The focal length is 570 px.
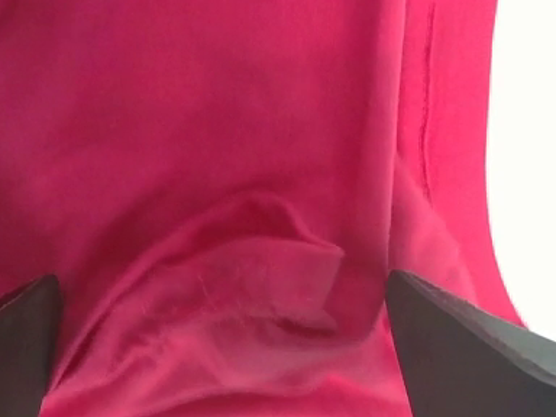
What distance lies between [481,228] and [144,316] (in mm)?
102

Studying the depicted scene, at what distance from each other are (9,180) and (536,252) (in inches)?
6.68

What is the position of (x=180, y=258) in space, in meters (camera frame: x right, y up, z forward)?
(-0.026, -0.013, 0.146)

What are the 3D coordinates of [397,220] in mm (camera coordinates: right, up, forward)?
(33, -3, 159)

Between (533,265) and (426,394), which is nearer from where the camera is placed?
(426,394)

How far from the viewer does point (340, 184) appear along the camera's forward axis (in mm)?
149

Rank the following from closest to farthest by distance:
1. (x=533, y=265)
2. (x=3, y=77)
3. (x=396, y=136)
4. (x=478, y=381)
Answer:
(x=478, y=381)
(x=3, y=77)
(x=396, y=136)
(x=533, y=265)

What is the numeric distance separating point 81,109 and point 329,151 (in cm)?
6.2

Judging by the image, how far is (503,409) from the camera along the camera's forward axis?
92mm

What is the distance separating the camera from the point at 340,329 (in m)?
0.157

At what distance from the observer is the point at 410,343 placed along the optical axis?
5.35 inches

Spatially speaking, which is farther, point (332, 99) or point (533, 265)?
point (533, 265)

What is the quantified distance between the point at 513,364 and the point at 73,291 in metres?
0.105

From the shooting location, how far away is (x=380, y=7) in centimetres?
13.3

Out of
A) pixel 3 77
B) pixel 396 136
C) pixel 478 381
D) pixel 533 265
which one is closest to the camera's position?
pixel 478 381

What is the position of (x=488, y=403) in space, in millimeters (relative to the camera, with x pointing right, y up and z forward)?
(35, -33, 97)

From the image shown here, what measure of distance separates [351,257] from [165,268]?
5.0cm

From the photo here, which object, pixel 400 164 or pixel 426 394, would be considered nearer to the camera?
pixel 426 394

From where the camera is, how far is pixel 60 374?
0.141m

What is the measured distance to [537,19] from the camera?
0.163m

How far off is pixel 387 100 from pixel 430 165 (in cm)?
2.9

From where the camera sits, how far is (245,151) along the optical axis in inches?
5.66

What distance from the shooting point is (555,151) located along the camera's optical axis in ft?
0.605
